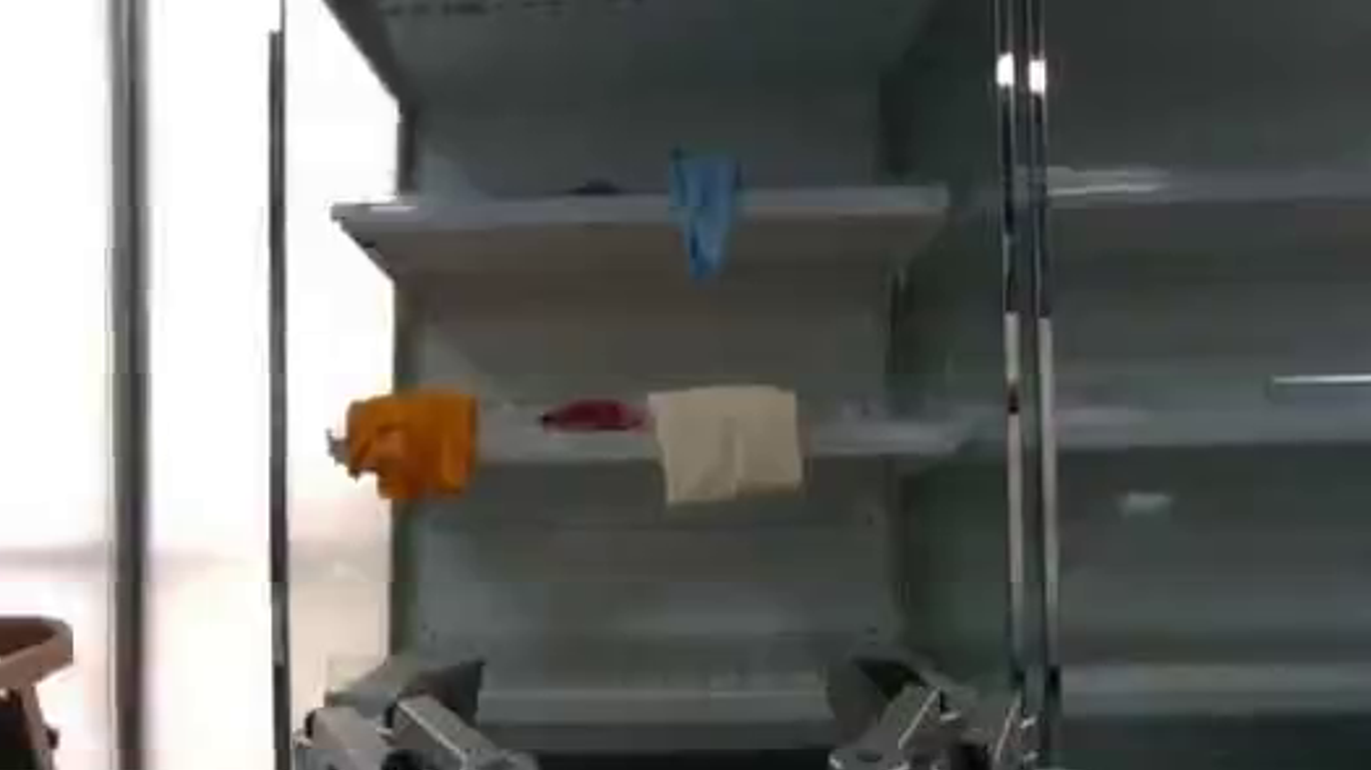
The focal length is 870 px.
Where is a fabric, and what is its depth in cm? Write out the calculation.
Location: (706, 186)
Opposite edges: (696, 278), (707, 158)
Size in pixels = sqrt((707 - 696)^2 + (278 - 158)^2) = 121 px
Real size ≈ 17.5 cm
Depth = focal length * real size / size in pixels = 870 * 17.5 / 121 = 125.8 cm
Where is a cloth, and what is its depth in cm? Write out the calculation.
Location: (727, 429)
Opposite edges: (658, 450), (798, 433)
Size in pixels = sqrt((798 - 658)^2 + (450 - 433)^2) = 141 px
Real size ≈ 19.2 cm
Depth = focal length * real size / size in pixels = 870 * 19.2 / 141 = 118.5 cm
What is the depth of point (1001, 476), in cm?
109.2
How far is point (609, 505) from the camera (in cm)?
155.5
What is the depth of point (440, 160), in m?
1.626
